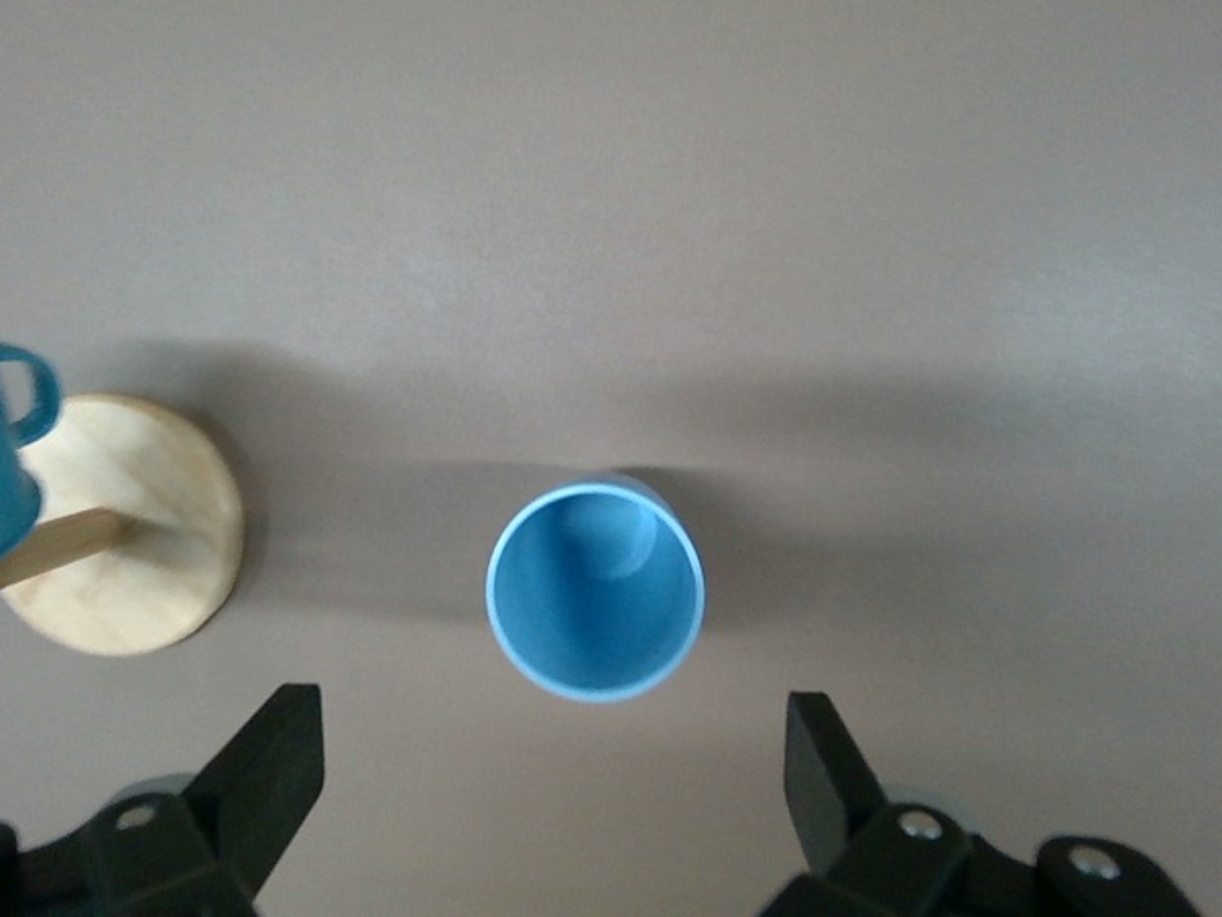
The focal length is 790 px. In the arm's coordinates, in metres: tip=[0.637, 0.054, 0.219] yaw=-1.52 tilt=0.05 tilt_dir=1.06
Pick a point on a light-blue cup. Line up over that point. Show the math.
Light-blue cup: pixel (592, 572)
Going straight down, the gripper lands at: (605, 539)
Gap right in the picture ~ -0.007 m
Gap up in the picture ~ -0.016 m
Picture right, in the arm's axes = (cos(yaw), sin(yaw)) = (cos(-1.52), sin(-1.52)) = (0.051, -0.999)
Picture up, in the arm's axes = (-sin(yaw), cos(yaw)) = (0.999, 0.051)
Move = gap right * picture right + gap up * picture up = -0.007 * (0.051, -0.999) + (-0.016) * (0.999, 0.051) = (-0.016, 0.006) m
New position = tip + move = (0.637, 0.054) + (-0.016, 0.006) = (0.621, 0.060) m
Distance to move = sqrt((-0.016)**2 + 0.006**2) = 0.017 m
Lined up before the move (within 0.02 m)? 0.017 < 0.02, so yes
